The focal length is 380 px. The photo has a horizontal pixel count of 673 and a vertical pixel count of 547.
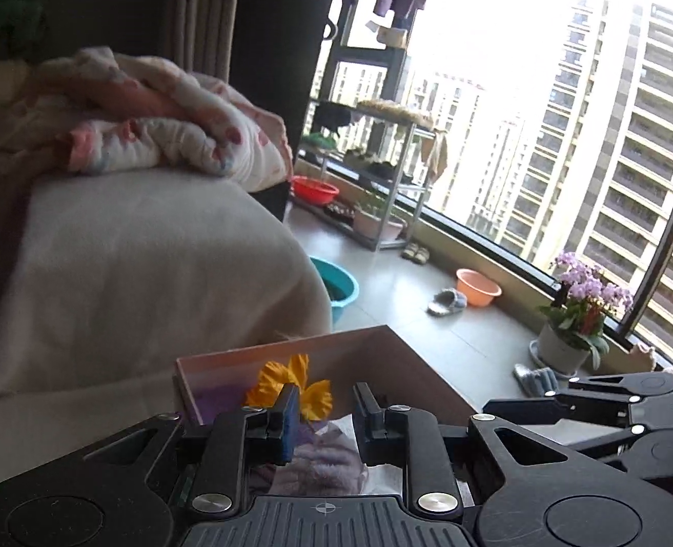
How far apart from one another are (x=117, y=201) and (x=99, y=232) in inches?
2.50

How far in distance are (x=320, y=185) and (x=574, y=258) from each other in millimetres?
1836

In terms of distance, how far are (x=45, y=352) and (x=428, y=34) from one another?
9.293 feet

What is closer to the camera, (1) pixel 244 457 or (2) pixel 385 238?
(1) pixel 244 457

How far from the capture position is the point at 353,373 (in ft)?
1.182

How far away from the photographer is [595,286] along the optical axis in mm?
1370

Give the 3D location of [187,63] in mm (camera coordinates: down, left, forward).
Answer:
(-403, 276, 610)

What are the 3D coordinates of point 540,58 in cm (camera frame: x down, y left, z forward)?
(-136.6, -127.4, 187.7)

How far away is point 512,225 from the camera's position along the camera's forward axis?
225.1 cm

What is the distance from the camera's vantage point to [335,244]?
7.339ft

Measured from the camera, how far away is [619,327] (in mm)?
1568

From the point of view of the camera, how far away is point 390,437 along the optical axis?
0.318ft

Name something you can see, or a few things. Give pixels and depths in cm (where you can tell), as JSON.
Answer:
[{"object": "window", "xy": [554, 130]}, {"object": "sofa", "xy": [144, 268], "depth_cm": 25.9}]

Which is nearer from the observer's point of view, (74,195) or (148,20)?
(74,195)

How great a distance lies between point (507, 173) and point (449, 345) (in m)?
1.300

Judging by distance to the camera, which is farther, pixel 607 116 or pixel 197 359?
pixel 607 116

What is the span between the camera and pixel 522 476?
0.062 metres

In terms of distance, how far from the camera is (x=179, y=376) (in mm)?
239
